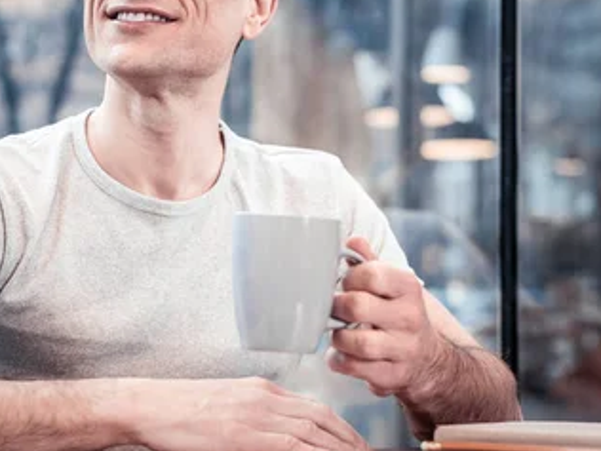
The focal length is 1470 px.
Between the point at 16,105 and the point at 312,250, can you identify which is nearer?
the point at 312,250

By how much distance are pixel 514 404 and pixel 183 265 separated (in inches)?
15.6

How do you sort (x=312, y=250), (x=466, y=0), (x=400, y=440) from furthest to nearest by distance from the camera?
(x=466, y=0) → (x=400, y=440) → (x=312, y=250)

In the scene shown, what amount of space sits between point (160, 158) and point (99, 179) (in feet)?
0.27

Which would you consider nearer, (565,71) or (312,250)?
(312,250)

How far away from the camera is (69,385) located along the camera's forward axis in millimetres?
1226

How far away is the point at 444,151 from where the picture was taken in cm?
504

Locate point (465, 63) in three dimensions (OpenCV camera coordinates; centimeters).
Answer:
(60, -59, 539)

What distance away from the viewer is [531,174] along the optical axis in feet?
19.4

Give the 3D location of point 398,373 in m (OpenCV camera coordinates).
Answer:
(0.09, 0.14, 1.35)

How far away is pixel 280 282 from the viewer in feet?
3.75

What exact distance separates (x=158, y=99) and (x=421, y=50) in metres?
3.86

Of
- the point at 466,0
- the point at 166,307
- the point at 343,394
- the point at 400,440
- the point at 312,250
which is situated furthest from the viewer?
the point at 466,0

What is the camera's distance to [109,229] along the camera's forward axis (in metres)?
1.56

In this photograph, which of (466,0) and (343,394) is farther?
(466,0)

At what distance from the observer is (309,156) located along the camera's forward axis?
1.84 meters

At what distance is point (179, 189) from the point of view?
165cm

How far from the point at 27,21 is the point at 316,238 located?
4154 mm

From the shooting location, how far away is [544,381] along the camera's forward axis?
18.8 feet

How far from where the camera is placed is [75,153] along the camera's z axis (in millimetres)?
1620

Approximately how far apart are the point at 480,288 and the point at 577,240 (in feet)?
5.65

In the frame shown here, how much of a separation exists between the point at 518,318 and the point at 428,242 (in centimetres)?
197

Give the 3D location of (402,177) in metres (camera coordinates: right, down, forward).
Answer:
(0.35, -0.16, 5.10)
